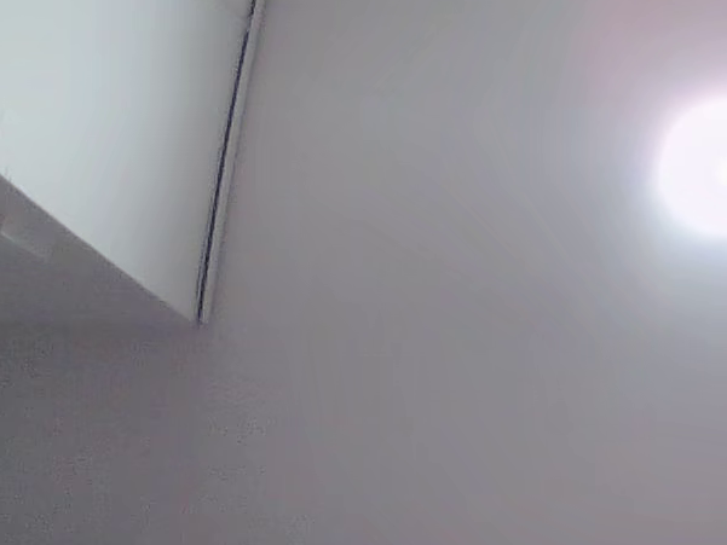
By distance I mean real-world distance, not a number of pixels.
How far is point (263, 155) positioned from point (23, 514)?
0.17m

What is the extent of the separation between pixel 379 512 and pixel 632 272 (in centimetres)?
12.3

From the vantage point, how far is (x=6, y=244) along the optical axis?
47.4 cm

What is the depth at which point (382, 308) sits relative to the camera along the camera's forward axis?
540 mm

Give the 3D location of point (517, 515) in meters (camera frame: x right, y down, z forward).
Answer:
(0.052, 0.083, 0.506)

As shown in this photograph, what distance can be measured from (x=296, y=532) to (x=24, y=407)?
129 millimetres

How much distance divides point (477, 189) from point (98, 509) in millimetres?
187

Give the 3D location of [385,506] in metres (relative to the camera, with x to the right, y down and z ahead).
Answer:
(0.007, 0.082, 0.520)

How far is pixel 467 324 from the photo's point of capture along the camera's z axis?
0.53 meters

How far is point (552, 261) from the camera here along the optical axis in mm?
526

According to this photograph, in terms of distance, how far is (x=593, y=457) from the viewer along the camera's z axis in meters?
0.50

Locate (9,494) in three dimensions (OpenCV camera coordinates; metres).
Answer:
(-0.146, 0.083, 0.565)

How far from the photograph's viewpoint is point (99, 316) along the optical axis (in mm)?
557

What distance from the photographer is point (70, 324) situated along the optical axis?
571 millimetres

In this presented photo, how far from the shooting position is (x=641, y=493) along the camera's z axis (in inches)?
19.52

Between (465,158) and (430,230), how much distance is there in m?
0.03

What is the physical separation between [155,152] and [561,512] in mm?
188

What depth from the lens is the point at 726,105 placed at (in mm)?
524
